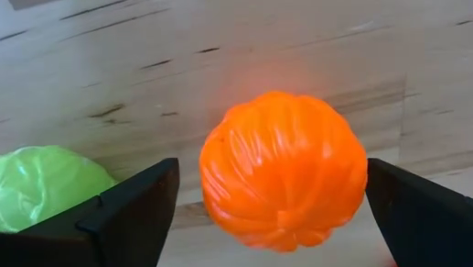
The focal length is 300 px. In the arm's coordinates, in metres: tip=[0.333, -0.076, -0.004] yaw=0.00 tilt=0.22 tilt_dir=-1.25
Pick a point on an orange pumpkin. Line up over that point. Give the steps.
Orange pumpkin: pixel (284, 159)
Where the gripper would land: (278, 173)
Offset right in the picture ≈ -0.003 m
Offset up in the picture ≈ 0.026 m
Picture right, in the arm's axes = (cos(yaw), sin(yaw)) = (cos(0.00), sin(0.00)) = (1.000, 0.000)
Picture up, in the arm's axes = (-sin(yaw), cos(yaw)) = (0.000, 1.000)
Move = offset right × picture right + offset up × picture up = -0.003 × (1.000, 0.000) + 0.026 × (0.000, 1.000) = (-0.003, 0.026) m
Goal = tip + move = (0.333, -0.076) + (-0.003, 0.026) = (0.330, -0.050) m
Length of the move = √((-0.003)² + 0.026²) = 0.026 m
Lined up already (within 0.02 m)? 0.026 ≥ 0.02, so no
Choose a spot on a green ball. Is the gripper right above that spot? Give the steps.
Green ball: pixel (38, 180)
Where the gripper would land: (278, 173)
Offset right in the picture ≈ -0.071 m
Offset up in the picture ≈ 0.017 m (measured in the arm's xy plane; from this camera angle, the point appears below the landing spot)
Picture right, in the arm's axes = (cos(yaw), sin(yaw)) = (cos(0.00), sin(0.00)) = (1.000, 0.000)
Picture up, in the arm's axes = (-sin(yaw), cos(yaw)) = (0.000, 1.000)
Move = offset right × picture right + offset up × picture up = -0.071 × (1.000, 0.000) + 0.017 × (0.000, 1.000) = (-0.071, 0.017) m
Goal = tip + move = (0.333, -0.076) + (-0.071, 0.017) = (0.262, -0.059) m
Length of the move = √((-0.071)² + 0.017²) = 0.073 m
Lined up (within 0.02 m)? 0.073 ≥ 0.02, so no
